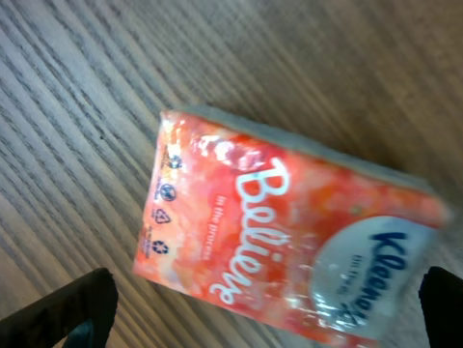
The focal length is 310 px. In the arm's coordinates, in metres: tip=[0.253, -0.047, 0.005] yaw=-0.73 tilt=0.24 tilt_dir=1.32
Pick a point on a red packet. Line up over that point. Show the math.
Red packet: at (289, 230)
Going straight down, the gripper lands at: (266, 285)
Gap right in the image ≈ 0.007 m
Gap up in the image ≈ 0.025 m
Image right, in the arm's axes = (cos(yaw), sin(yaw)) = (cos(-0.73), sin(-0.73)) = (0.745, -0.667)
Image up, in the arm's axes = (-sin(yaw), cos(yaw)) = (0.667, 0.745)
Move = gap right × image right + gap up × image up = 0.007 × (0.745, -0.667) + 0.025 × (0.667, 0.745) = (0.022, 0.014) m
New position = tip + move = (0.253, -0.047) + (0.022, 0.014) = (0.275, -0.033) m
Length of the move = √(0.022² + 0.014²) = 0.026 m
Already lined up (within 0.02 m)? 0.026 ≥ 0.02, so no
